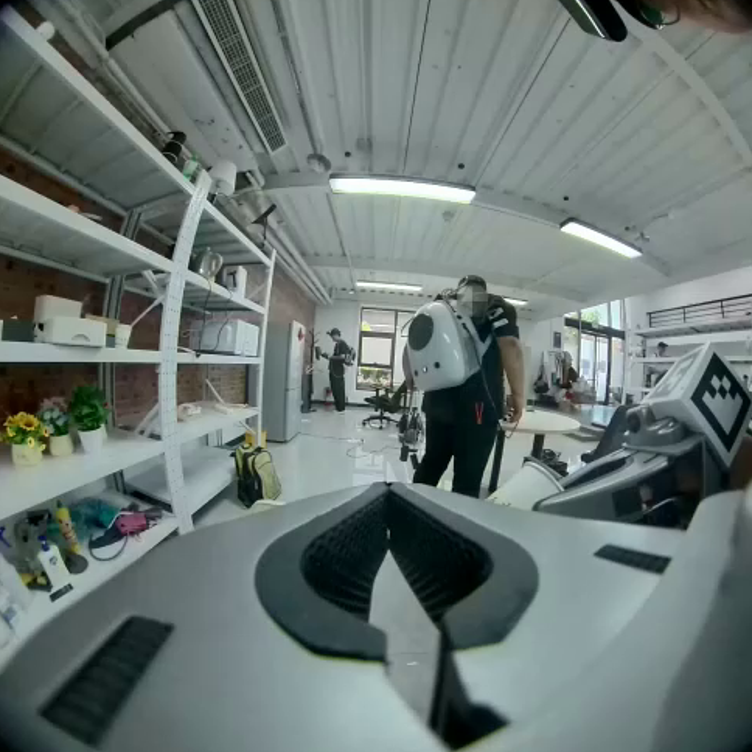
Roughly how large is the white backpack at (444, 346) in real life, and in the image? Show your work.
Actual span ≈ 39.5 cm
Edges: (437, 300), (451, 387)
Span in pixels = sqrt((451 - 437)^2 + (387 - 300)^2) = 88 px
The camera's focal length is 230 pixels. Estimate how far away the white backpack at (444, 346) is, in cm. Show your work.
Distance = focal length * actual span / span in pixels = 230 * 39.5 / 88 = 103.2 cm
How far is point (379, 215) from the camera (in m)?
2.52
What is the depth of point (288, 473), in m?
1.94
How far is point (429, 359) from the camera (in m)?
1.00
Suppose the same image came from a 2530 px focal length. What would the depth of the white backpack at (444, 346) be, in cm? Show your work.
Distance = focal length * actual span / span in pixels = 2530 * 39.5 / 88 = 1135.6 cm
